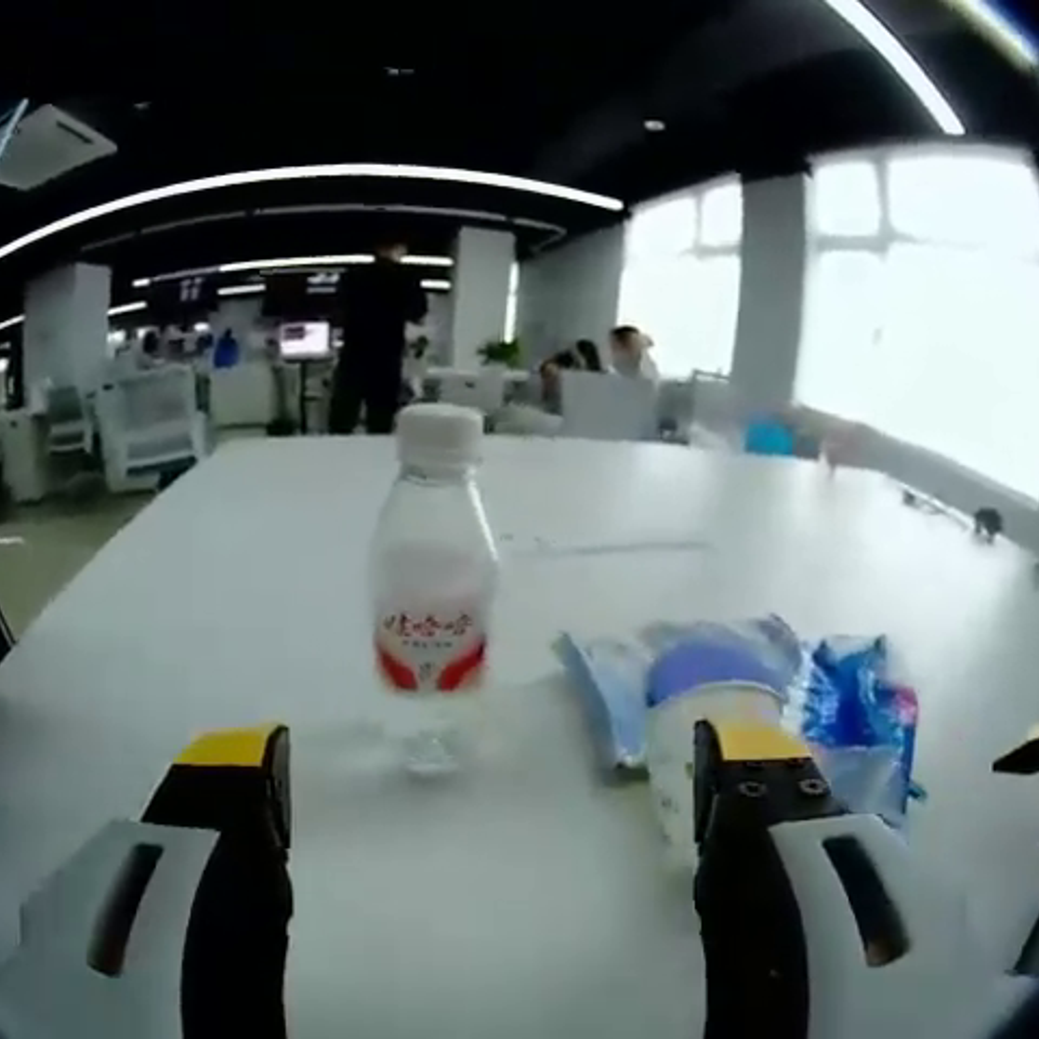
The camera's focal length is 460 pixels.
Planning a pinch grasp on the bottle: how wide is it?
around 4.8 cm
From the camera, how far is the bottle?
around 16.8 cm
